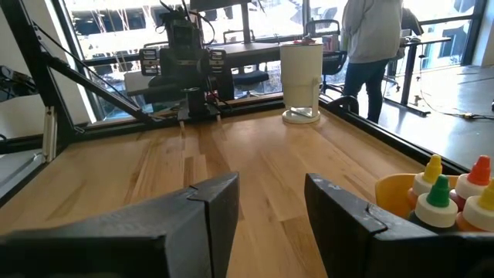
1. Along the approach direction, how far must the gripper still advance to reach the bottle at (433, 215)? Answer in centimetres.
About 6.1 centimetres.
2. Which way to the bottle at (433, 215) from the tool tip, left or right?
Right.
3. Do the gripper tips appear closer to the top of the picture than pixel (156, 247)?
Yes.
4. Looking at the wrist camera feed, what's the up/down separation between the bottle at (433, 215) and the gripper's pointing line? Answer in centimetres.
6.5 centimetres down.
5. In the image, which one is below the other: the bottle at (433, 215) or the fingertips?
The bottle at (433, 215).
